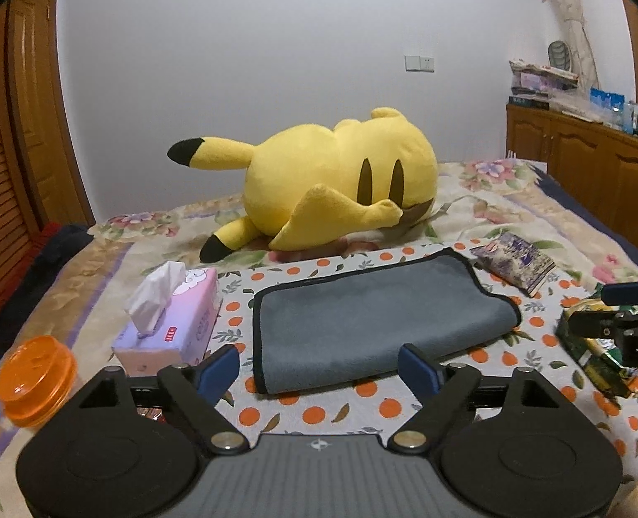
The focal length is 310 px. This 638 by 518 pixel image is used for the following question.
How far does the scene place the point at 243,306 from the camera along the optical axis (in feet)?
1.326

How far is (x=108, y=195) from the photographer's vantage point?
1459 mm

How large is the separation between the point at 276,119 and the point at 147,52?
0.807 m

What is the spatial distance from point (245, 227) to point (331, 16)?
4.255ft

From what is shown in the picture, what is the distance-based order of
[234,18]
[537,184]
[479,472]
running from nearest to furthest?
[479,472] → [537,184] → [234,18]

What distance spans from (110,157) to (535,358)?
74.66 inches

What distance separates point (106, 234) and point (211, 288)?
20.86 inches

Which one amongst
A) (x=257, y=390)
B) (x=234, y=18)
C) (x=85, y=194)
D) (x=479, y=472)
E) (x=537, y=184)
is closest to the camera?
(x=479, y=472)

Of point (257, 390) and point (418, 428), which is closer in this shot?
point (418, 428)

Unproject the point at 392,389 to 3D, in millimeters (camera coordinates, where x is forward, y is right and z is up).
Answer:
(265, 69, -121)

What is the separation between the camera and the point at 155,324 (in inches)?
10.90

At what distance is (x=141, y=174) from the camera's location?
1445 mm

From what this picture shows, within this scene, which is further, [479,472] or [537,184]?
[537,184]

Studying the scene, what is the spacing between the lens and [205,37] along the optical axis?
45.38 inches

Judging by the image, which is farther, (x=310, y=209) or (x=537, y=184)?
(x=537, y=184)

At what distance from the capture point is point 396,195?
21.08 inches

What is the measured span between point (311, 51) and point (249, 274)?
4.303 feet

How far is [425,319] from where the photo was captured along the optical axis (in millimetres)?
323

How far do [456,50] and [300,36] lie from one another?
0.841 metres

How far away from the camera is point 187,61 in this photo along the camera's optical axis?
3.932 feet

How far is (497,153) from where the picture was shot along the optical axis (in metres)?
1.597

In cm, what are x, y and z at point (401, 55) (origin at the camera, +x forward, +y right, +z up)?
(130.2, 42.1, 105.9)

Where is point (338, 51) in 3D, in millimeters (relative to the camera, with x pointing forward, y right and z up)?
(1276, 92, 1031)
